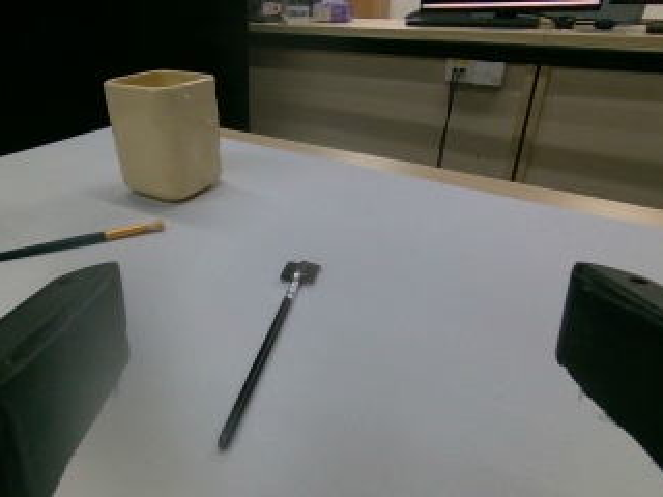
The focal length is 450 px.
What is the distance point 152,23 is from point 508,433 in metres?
1.25

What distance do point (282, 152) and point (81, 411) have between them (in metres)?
0.52

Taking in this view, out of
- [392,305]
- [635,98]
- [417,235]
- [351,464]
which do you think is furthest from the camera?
[635,98]

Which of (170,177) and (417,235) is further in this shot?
(170,177)

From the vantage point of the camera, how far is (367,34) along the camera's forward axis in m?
1.20

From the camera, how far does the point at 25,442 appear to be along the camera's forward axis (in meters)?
0.06

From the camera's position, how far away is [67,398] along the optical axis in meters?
0.07

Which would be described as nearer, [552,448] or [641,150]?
[552,448]

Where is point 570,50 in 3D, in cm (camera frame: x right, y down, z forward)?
(50.4, -41.8, 97.9)

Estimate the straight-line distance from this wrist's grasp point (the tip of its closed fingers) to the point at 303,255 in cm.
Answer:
24.1

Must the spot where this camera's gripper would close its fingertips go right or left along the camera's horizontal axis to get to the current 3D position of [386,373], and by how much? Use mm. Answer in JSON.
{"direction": "right", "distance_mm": 28}

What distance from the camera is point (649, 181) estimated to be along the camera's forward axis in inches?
53.78

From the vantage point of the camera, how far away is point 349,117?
65.88 inches

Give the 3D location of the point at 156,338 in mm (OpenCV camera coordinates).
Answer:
(-106, 54, 266)

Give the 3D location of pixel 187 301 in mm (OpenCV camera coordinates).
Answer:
(-97, 36, 297)

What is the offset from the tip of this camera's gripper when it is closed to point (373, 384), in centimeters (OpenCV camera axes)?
(2.1, 6.6, 12.8)

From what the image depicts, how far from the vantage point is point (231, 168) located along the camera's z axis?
0.52 meters

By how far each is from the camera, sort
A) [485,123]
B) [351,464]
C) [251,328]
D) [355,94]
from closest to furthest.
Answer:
[351,464]
[251,328]
[485,123]
[355,94]

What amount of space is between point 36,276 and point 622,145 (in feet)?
4.97

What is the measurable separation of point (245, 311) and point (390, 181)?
26.1 centimetres

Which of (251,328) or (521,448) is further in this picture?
(251,328)

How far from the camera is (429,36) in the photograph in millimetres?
1137

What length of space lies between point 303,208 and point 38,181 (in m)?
0.30

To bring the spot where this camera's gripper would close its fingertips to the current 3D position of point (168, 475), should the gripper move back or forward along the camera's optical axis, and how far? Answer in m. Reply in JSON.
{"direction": "forward", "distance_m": 0.078}

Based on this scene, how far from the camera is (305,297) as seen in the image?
12.03 inches

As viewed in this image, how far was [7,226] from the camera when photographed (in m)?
0.38

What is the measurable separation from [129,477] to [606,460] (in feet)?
0.69
